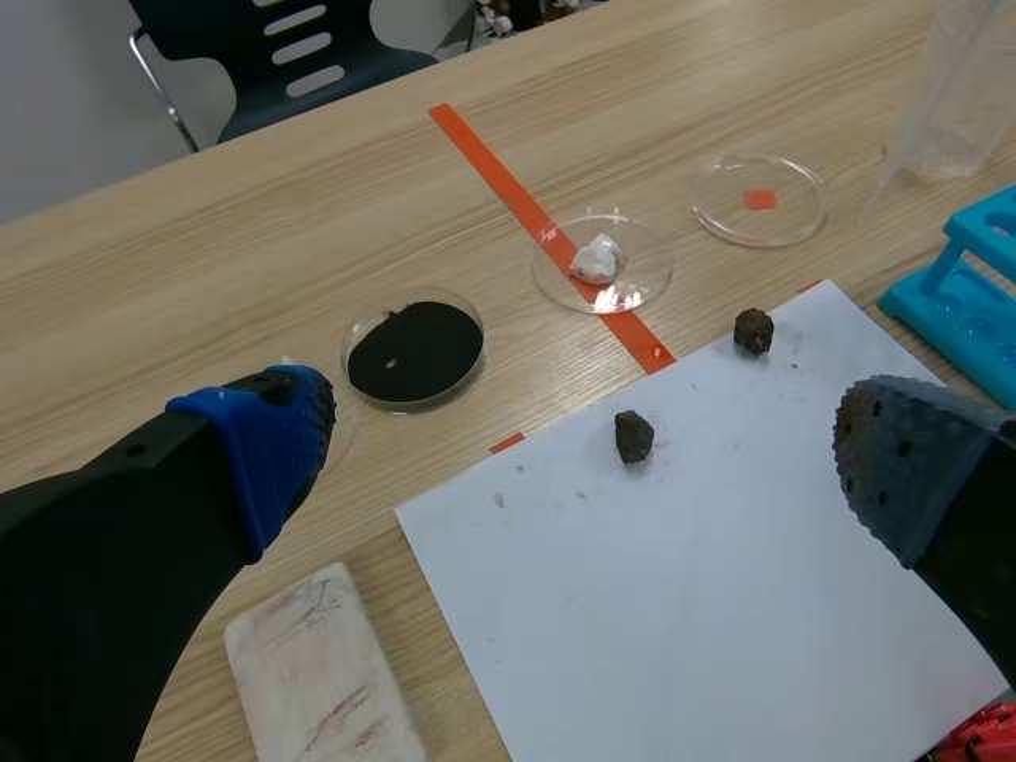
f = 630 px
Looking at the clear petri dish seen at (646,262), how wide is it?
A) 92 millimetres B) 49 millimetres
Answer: A
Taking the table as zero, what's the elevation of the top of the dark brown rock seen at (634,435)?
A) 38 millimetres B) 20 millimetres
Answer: B
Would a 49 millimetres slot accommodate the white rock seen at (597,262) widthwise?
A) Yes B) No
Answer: A
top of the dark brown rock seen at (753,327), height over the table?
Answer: 20 millimetres
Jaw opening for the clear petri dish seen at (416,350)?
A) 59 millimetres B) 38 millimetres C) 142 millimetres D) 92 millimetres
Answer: D
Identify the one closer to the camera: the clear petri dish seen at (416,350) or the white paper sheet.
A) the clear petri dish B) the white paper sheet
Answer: B
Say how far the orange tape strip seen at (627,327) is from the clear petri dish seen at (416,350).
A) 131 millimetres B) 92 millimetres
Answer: A
